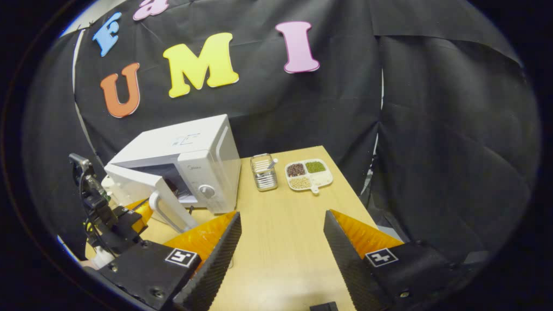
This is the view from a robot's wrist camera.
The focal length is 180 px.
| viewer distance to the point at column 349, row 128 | 86.2 cm |
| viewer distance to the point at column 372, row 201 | 116.2 cm |
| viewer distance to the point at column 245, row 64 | 67.8 cm |
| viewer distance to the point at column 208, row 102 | 76.0 cm |
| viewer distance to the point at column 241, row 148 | 89.7 cm |
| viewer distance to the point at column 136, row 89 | 62.5 cm |
